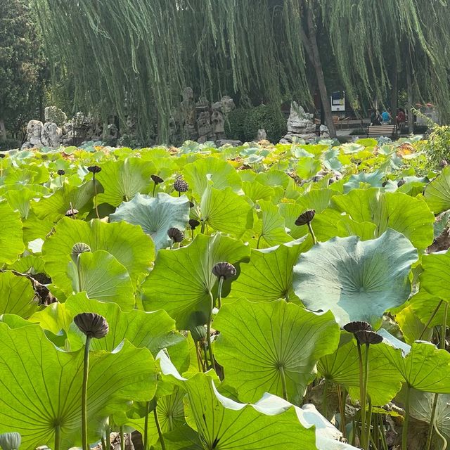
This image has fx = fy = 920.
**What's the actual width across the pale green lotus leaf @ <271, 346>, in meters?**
0.39 meters

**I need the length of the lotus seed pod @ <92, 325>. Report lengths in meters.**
0.09 meters

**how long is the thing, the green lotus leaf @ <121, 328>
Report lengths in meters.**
0.48 meters

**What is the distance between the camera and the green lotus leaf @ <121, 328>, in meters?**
2.86 meters

